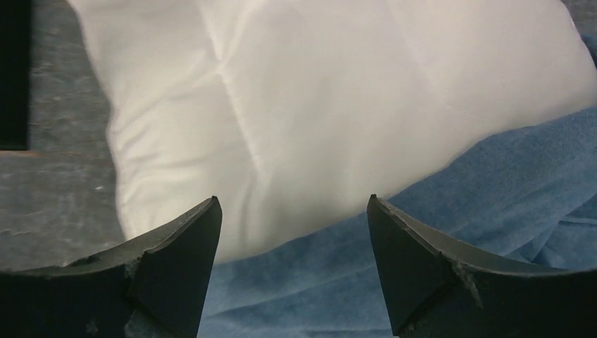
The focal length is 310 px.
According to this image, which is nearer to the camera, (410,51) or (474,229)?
(474,229)

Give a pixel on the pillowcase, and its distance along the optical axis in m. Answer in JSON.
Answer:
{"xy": [493, 190], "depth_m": 0.172}

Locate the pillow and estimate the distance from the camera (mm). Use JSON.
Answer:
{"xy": [316, 91], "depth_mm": 205}

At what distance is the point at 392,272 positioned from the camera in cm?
11.2

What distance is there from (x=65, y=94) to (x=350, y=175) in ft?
1.03

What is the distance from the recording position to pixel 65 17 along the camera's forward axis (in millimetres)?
320

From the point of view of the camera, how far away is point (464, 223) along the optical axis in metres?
0.17

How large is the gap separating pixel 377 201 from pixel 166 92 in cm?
16.4

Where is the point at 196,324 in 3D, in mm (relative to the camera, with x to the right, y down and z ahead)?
(-38, 59, 115)

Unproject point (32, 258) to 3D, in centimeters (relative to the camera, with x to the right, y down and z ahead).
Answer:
(-27.9, 9.4, 31.9)

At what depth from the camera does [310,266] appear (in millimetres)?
172

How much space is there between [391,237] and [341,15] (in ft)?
0.53

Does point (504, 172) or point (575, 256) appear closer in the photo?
point (504, 172)

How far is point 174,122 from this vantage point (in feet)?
0.69

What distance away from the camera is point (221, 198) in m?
0.20

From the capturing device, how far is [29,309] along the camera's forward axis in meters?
0.05

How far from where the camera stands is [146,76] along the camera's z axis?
216 mm

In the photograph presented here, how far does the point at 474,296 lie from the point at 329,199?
14.0 centimetres

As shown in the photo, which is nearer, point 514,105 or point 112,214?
point 514,105
